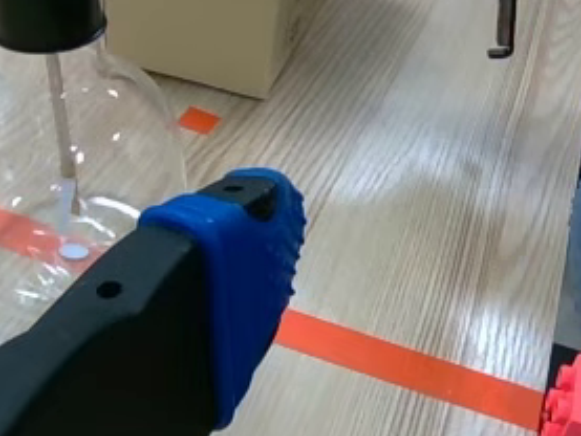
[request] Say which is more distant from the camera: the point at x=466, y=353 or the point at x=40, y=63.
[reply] the point at x=466, y=353
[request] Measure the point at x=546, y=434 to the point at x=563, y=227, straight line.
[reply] 0.132m
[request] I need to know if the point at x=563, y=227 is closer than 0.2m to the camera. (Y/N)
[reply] N
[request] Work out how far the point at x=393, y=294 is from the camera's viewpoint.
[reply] 0.374m
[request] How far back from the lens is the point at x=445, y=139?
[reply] 0.460m
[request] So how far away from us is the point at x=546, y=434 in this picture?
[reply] 0.319m
